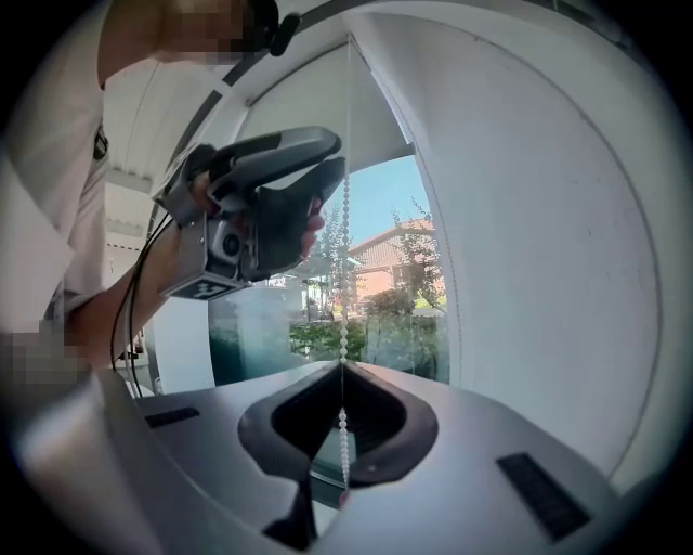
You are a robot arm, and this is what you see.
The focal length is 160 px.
Query: the depth at point (286, 213)?
Result: approx. 137 millimeters
Query: When you look at this photo, can you tell me which of the two, point (269, 233) or point (270, 384), is positioned farther away from the camera that took it?
Result: point (269, 233)
Query: What distance is point (244, 257) from the camera at?
Result: approx. 135 millimeters
Query: Is point (308, 181) in excess of 200 millimeters from the lens?
Result: no
Query: Depth of point (377, 382) from the viewer?
Result: approx. 75 millimeters
